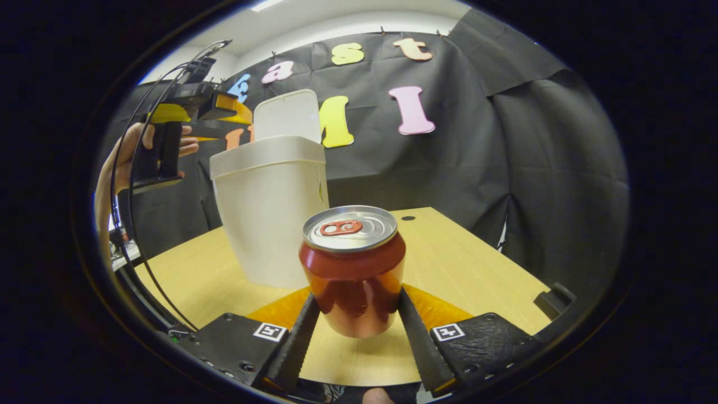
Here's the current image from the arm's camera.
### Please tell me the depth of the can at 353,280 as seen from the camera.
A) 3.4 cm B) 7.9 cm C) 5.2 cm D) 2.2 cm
B

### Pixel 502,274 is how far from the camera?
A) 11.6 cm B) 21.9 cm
B

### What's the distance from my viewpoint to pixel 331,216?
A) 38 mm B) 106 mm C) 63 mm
B

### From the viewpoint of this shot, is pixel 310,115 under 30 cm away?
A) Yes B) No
B

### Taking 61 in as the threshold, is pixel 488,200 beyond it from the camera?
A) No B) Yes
A

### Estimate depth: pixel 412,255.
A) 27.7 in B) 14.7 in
B

